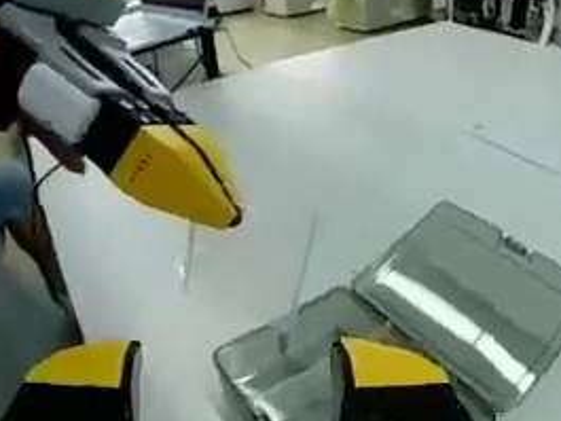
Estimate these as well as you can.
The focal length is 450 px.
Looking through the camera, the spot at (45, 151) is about 26 in away.
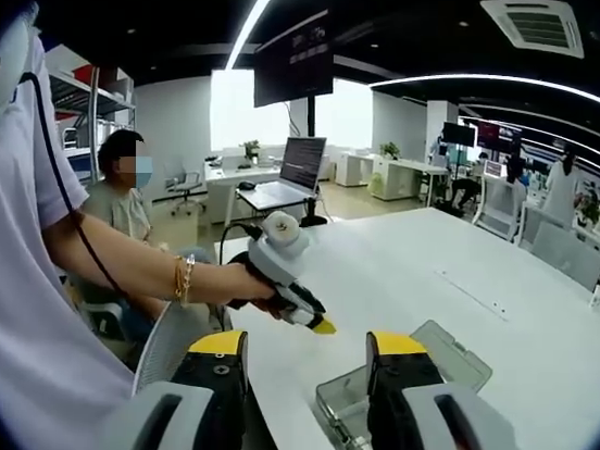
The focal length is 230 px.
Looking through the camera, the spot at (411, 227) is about 37 in away.
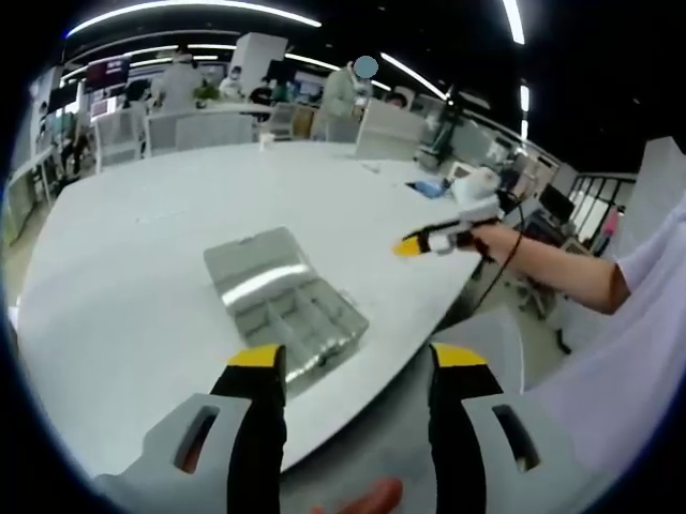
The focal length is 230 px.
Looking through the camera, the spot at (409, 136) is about 58 in away.
